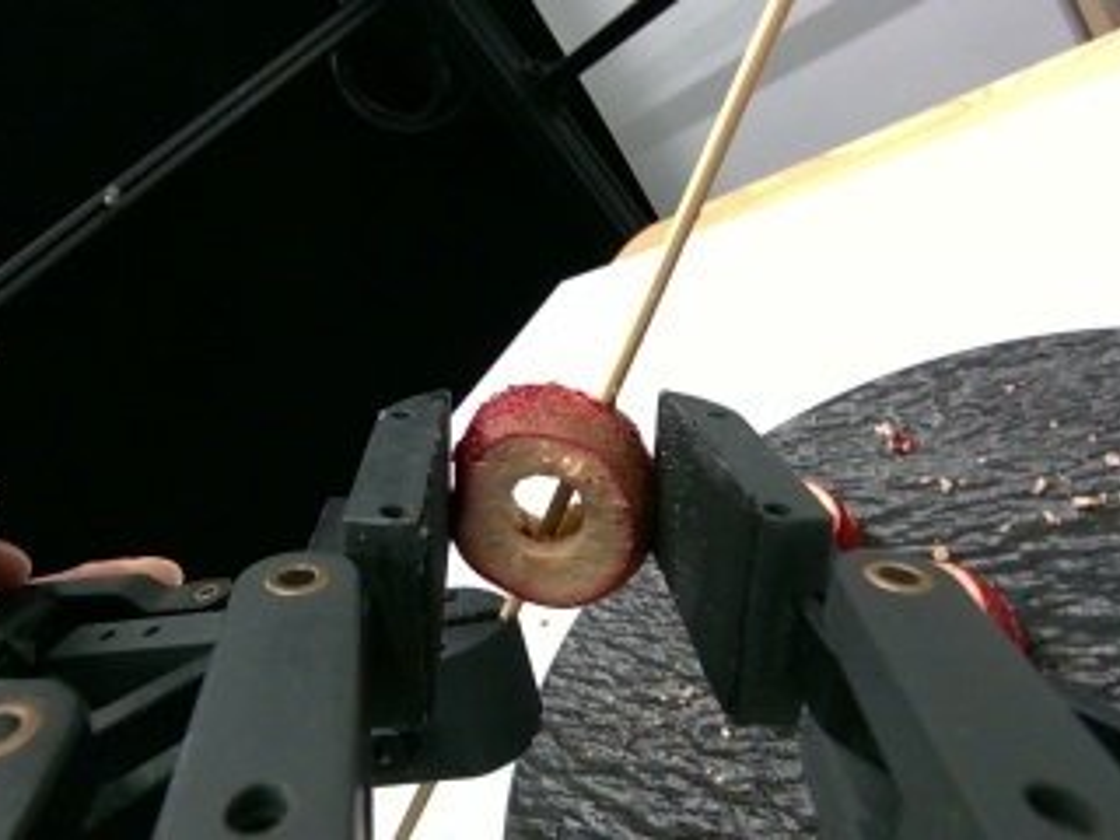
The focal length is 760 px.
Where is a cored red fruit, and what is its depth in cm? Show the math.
Position in the image: (544, 432)
Opposite edges: (553, 386), (553, 603)
Apparent size = 603 - 386 = 217 px
Physical size: about 3.1 cm
Depth = focal length * physical size / apparent size = 760 * 3.1 / 217 = 10.9 cm
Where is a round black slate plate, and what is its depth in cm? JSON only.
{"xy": [1093, 414], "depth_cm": 17.6}
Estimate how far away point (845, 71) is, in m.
1.37
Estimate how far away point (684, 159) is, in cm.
167.6
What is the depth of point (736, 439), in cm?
9.2
